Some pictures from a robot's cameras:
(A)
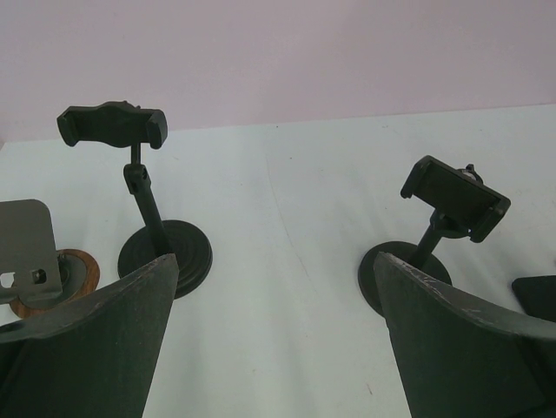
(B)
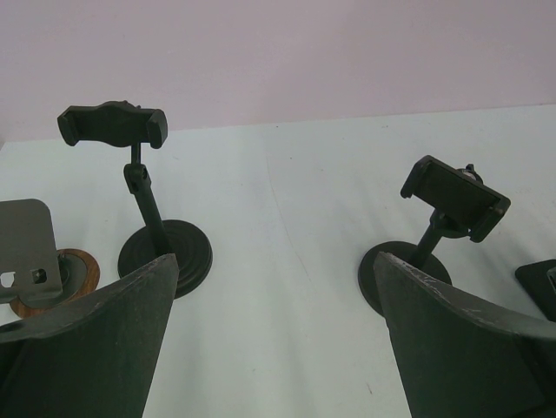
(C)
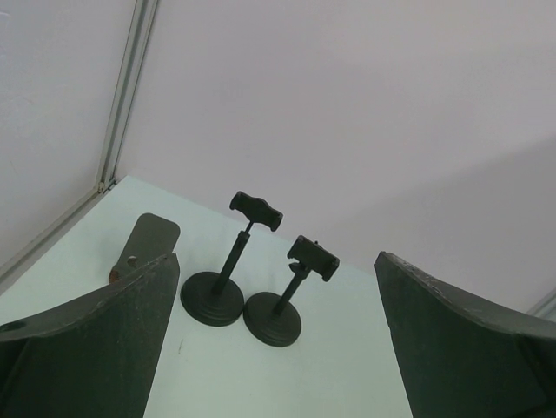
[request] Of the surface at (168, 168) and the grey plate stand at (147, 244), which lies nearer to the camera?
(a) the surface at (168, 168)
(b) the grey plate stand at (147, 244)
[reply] b
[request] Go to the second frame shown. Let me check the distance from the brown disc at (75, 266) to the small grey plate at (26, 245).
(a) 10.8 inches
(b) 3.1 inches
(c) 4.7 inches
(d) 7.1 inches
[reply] b
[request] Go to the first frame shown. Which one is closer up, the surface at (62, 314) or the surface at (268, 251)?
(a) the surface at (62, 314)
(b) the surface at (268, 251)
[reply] a
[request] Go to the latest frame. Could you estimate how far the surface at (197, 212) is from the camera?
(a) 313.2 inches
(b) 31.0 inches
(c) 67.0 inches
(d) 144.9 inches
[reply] b
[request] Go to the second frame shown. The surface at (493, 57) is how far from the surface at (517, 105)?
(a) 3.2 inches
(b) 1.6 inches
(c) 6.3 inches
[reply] c
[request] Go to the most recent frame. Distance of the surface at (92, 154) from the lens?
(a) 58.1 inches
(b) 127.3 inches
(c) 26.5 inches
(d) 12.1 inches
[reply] c
